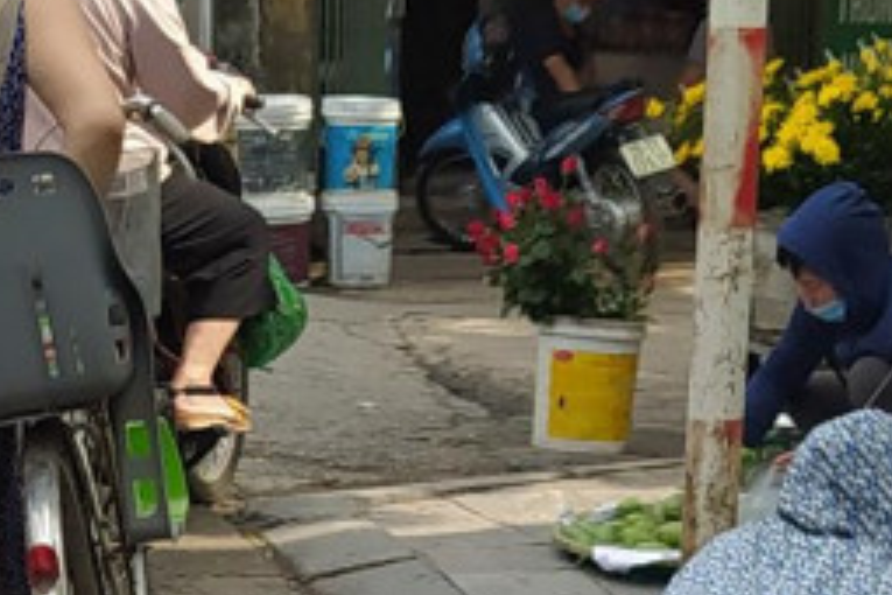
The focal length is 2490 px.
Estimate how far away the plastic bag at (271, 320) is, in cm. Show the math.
Opposite edges: (283, 266), (246, 367)
Actual size: about 30.0 cm
Size in pixels = sqrt((283 - 246)^2 + (367 - 266)^2) = 108 px
Distance from the camera = focal length * actual size / size in pixels = 2490 * 30.0 / 108 = 691.7 cm
